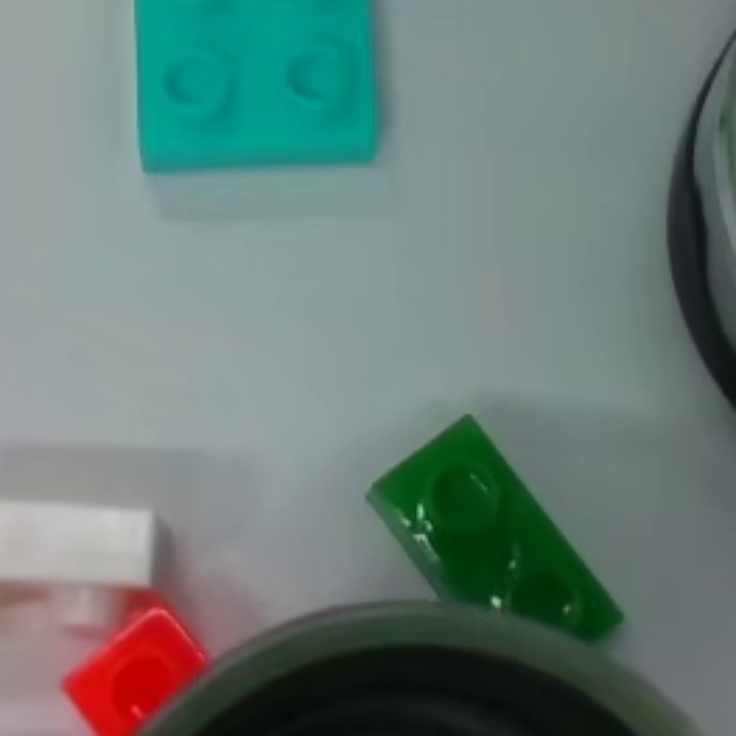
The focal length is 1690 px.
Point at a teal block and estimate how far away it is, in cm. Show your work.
Pixel: (258, 43)
Edge pixels: (136, 52), (376, 42)
Apparent size = sqrt((376 - 136)**2 + (52 - 42)**2) = 240 px
True size ~ 3.2 cm
Depth = focal length * true size / apparent size = 1690 * 3.2 / 240 = 22.5 cm
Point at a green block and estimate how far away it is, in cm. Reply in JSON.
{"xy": [493, 530], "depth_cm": 21.0}
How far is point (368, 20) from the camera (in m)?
0.229
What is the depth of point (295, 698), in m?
0.183
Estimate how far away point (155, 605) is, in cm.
21.0
